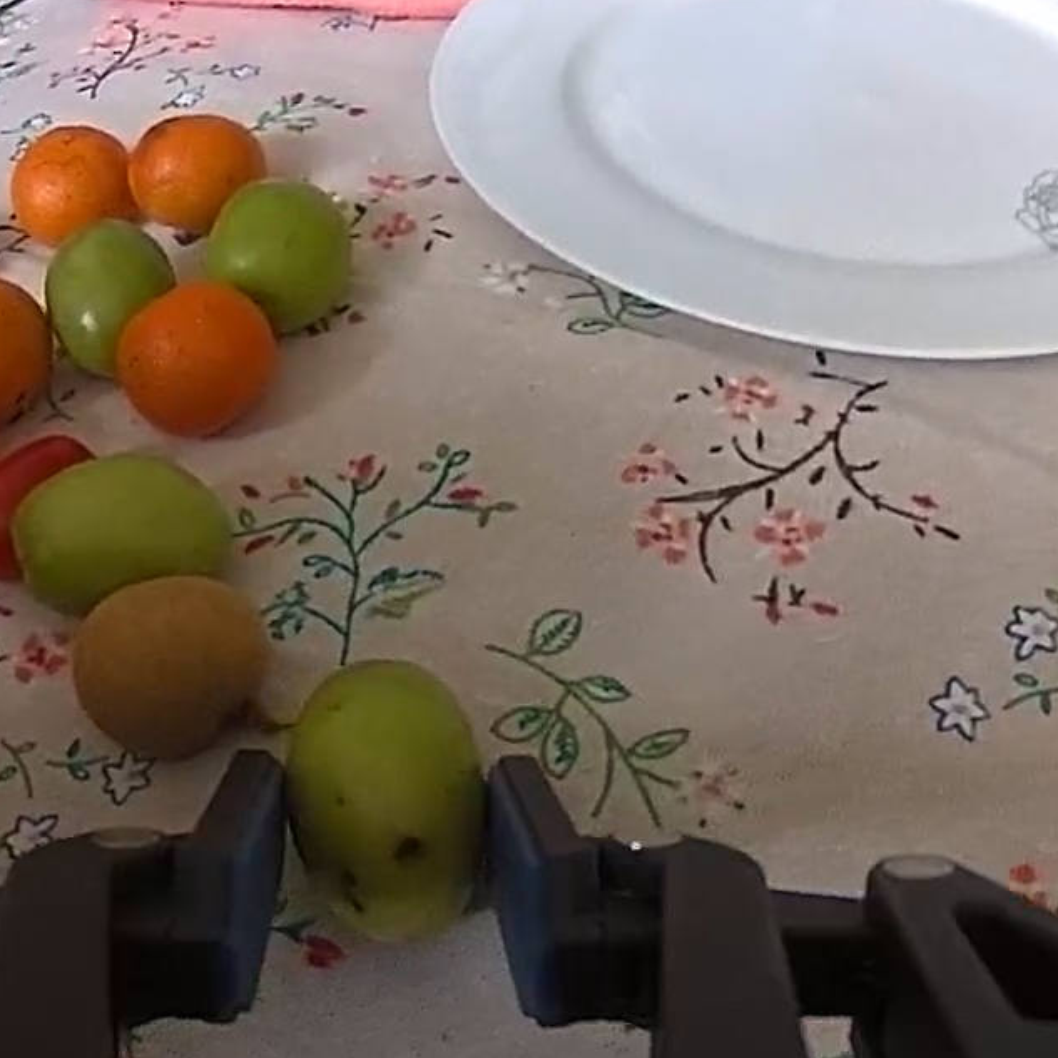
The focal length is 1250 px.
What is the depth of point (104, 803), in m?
0.191
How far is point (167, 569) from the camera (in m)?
0.200
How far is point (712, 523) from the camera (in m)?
0.202
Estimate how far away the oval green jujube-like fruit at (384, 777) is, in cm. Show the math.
True size ≈ 3.2 cm
Edges: (384, 661), (384, 938)
Apparent size = 938 - 661 = 277 px
Distance = focal length * true size / apparent size = 1250 * 3.2 / 277 = 14.4 cm
